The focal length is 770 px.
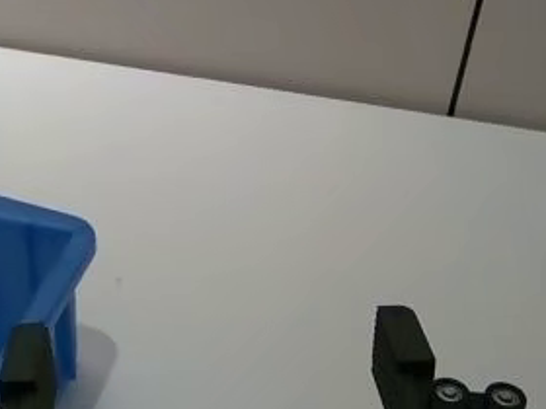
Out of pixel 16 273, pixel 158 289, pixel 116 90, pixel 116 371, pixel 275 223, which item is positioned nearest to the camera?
pixel 16 273

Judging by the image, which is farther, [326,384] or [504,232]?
[504,232]

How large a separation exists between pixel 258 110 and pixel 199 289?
0.565 ft

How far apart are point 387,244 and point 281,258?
6.1 centimetres

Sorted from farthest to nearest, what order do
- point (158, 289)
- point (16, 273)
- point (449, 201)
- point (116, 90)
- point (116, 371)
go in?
point (116, 90), point (449, 201), point (158, 289), point (116, 371), point (16, 273)

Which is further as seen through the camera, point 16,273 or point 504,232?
point 504,232

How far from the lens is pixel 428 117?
0.536 meters

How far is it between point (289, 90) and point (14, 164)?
20.7 centimetres

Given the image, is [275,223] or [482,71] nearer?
[275,223]

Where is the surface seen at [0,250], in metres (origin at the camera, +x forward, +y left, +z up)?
(0.316, 0.115, -0.019)

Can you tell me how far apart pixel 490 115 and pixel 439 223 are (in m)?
0.130

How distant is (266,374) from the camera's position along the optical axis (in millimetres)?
354

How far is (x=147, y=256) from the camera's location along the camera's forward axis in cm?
40.5

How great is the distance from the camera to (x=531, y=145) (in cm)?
52.3

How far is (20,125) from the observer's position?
1.581 feet

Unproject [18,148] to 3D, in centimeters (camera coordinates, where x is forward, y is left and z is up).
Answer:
(46.4, 15.8, 3.4)

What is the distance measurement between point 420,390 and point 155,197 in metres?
0.299

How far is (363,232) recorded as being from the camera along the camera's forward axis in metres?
0.439

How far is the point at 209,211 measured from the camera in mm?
439

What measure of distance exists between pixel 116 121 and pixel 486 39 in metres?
0.249

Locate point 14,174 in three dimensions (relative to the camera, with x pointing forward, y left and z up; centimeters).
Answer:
(44.5, 15.4, 1.8)

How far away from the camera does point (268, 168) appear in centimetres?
47.4

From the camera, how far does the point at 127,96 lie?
52.0cm
